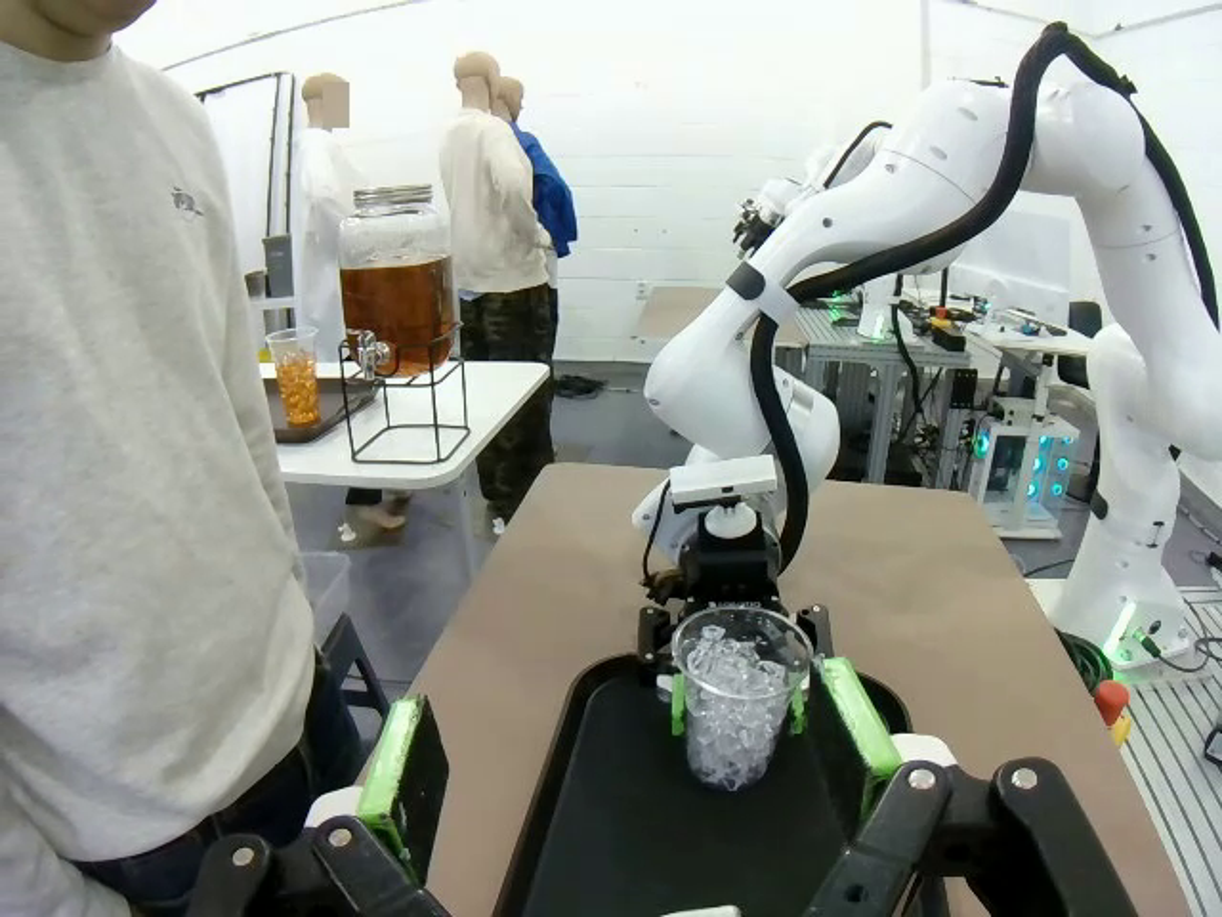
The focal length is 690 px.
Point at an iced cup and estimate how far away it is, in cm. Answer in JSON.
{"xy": [739, 658], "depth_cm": 43.7}
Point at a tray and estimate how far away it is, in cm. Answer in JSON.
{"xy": [625, 839], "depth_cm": 40.7}
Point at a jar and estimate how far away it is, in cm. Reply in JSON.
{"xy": [396, 277], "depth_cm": 80.3}
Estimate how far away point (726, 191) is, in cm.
375.9
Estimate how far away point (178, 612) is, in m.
0.336
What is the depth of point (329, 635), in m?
1.253
